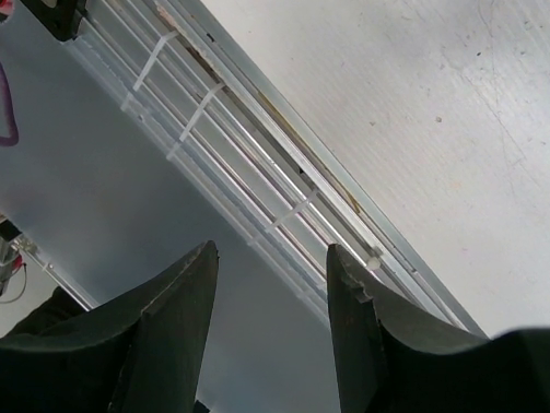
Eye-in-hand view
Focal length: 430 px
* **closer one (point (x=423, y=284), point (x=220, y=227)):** Point (x=423, y=284)
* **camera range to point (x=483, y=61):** 0.19m
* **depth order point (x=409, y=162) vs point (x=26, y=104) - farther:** Point (x=26, y=104)
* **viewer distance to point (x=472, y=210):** 0.24m
